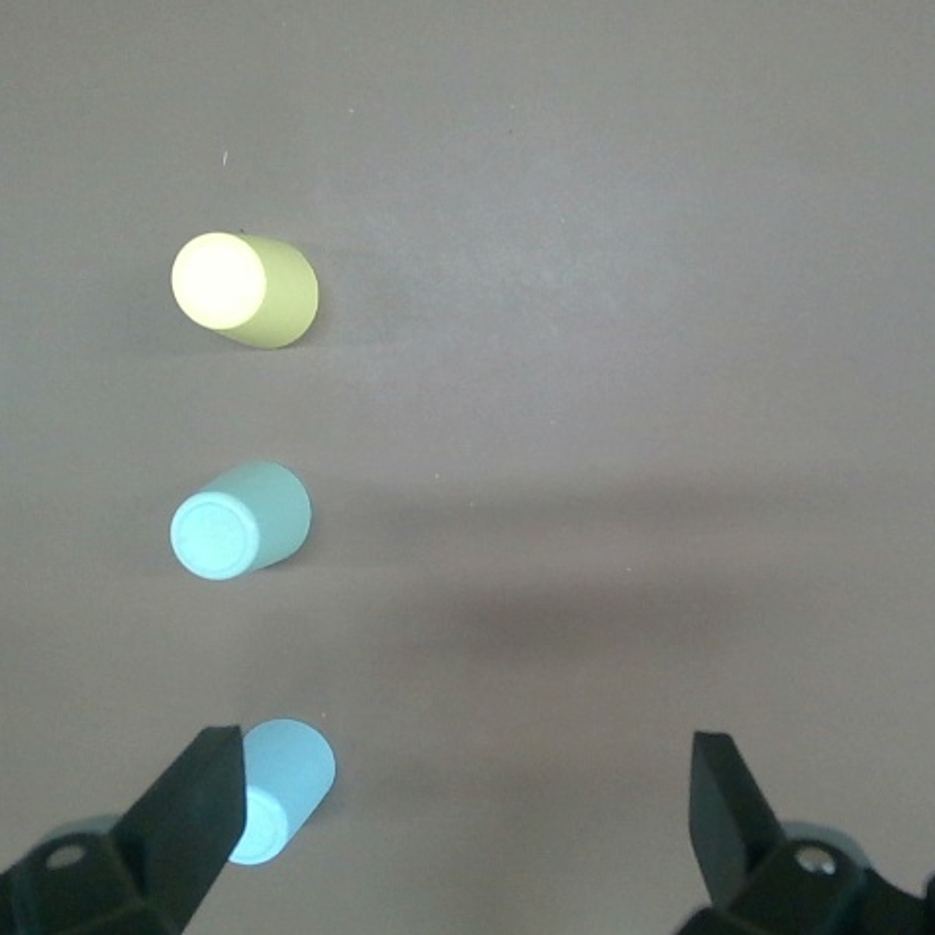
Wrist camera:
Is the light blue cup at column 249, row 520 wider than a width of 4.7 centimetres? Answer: Yes
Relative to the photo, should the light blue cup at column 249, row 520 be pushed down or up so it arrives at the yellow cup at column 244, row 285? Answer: up
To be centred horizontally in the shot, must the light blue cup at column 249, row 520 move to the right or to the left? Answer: right
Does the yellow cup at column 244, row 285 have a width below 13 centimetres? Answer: Yes
